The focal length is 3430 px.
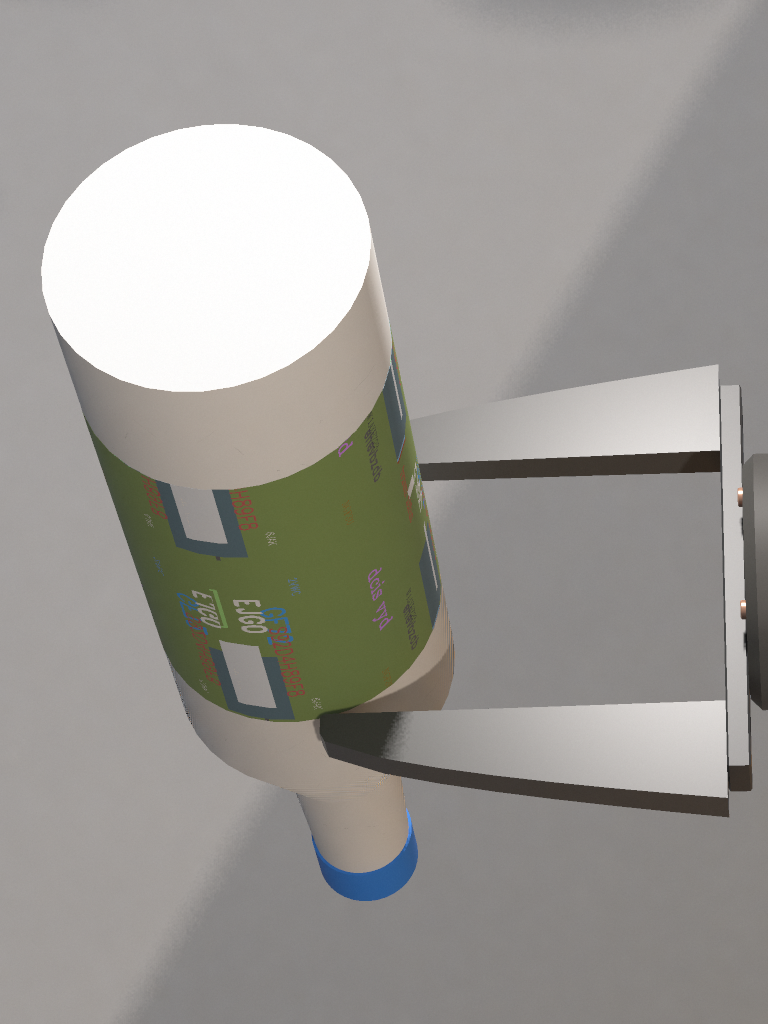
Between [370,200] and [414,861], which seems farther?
[370,200]

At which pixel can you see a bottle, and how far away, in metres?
(260, 461), 0.786 metres

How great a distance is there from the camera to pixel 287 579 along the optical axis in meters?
0.828

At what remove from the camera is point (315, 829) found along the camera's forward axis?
99.5cm

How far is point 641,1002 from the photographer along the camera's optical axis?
6.785ft

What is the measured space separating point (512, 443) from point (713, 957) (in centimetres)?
119.7

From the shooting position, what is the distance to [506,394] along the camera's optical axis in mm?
2090

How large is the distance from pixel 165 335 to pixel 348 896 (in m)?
0.300

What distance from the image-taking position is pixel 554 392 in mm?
926

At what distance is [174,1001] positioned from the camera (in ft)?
6.794

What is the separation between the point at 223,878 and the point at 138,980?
80mm

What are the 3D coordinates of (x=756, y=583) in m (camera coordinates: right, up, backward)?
(0.093, -0.018, -0.859)

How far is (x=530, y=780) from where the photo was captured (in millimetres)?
864

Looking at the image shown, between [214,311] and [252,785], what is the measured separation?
52.11 inches

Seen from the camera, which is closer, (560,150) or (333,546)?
(333,546)

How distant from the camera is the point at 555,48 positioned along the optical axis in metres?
2.102

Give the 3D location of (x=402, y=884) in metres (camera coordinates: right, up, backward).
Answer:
(0.006, -0.111, -1.024)

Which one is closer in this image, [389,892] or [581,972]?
[389,892]
